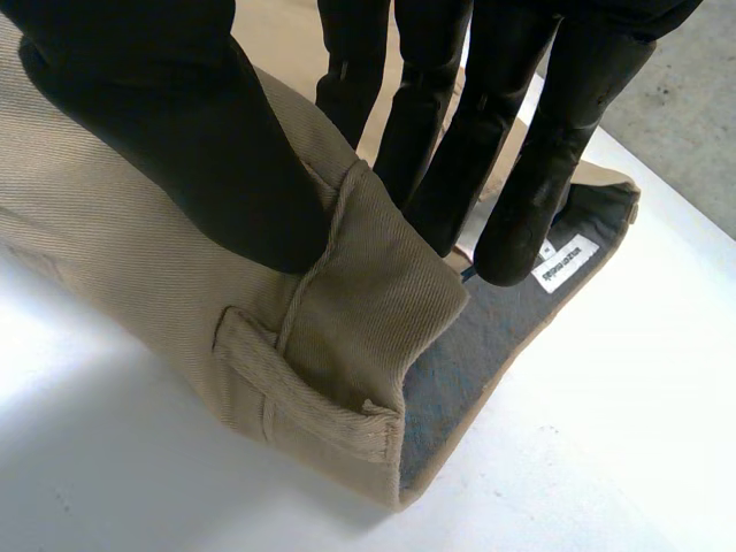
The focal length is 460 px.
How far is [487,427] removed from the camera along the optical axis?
18.2cm

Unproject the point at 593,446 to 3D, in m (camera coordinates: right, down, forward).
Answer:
(0.102, 0.078, 0.200)

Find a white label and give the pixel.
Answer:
(562, 261)

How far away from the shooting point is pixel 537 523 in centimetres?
16.4

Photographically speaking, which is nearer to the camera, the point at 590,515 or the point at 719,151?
the point at 590,515

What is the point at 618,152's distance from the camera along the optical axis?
0.59m

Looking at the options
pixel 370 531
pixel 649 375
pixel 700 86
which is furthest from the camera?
pixel 700 86

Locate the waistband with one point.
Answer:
(344,346)

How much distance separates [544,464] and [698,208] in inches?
22.62

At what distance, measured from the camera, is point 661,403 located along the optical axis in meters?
0.24

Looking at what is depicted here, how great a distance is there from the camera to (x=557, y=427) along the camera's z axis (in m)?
0.20

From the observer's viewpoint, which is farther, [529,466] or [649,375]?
[649,375]

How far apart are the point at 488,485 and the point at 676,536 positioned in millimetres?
95

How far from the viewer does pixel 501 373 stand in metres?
0.20

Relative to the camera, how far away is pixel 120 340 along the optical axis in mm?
144

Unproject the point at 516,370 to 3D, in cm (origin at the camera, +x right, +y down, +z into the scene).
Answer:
(7.1, 4.6, 21.1)

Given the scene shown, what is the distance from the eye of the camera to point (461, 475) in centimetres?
16.3

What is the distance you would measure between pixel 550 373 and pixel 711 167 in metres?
0.53
